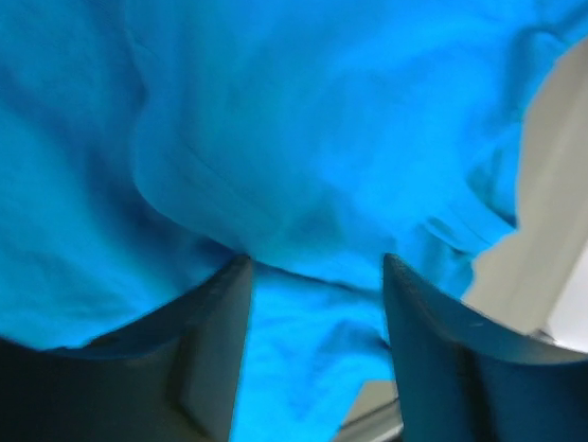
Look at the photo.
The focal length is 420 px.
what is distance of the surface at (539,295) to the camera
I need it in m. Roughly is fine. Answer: 0.41 m, roughly.
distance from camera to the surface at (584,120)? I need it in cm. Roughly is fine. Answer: Maybe 29 cm.
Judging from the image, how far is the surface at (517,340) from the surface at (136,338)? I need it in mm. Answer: Just about 67 mm.
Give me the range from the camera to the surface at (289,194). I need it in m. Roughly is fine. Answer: Roughly 0.15 m.
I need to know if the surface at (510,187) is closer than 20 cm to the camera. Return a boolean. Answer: False
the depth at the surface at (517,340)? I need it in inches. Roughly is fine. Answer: 3 in from the camera.
